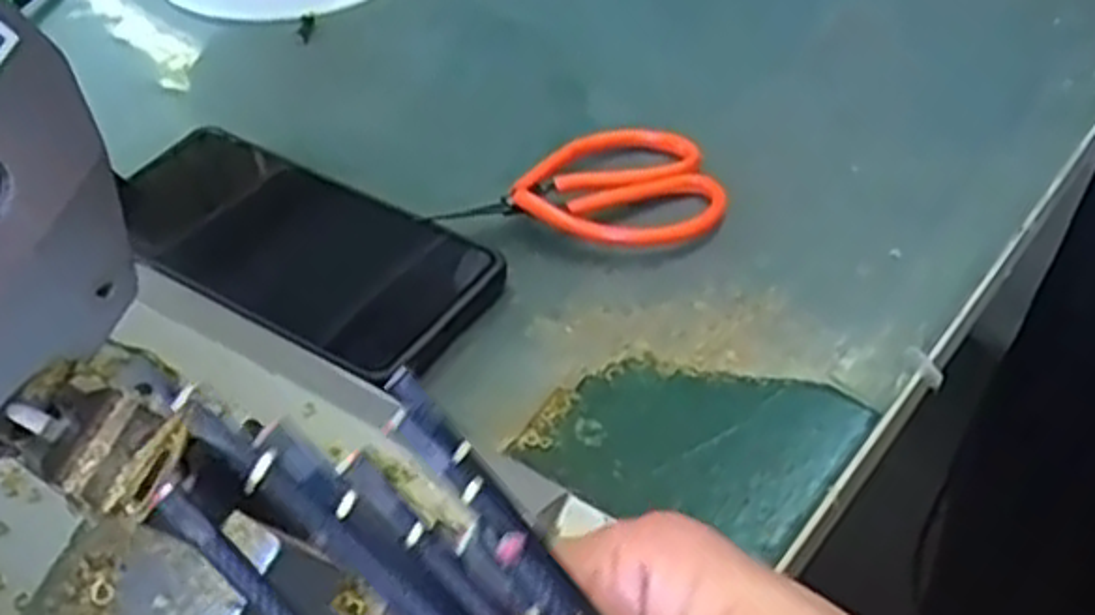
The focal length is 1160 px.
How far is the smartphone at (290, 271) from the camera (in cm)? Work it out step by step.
Edge pixels: (132, 175), (462, 331)
True size across the line of sight ≈ 14.0 cm
Size in the image = √((462 − 132)² + (331 − 175)²) = 365 px
Distance from the camera = focal length × true size ÷ size in the image = 1160 × 14.0 ÷ 365 = 44.5 cm
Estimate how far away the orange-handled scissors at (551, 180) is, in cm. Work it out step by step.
Edge pixels: (426, 218), (722, 218)
True size across the line of sight ≈ 11.7 cm
Size in the image = 722 − 426 = 296 px
Distance from the camera = focal length × true size ÷ size in the image = 1160 × 11.7 ÷ 296 = 45.9 cm
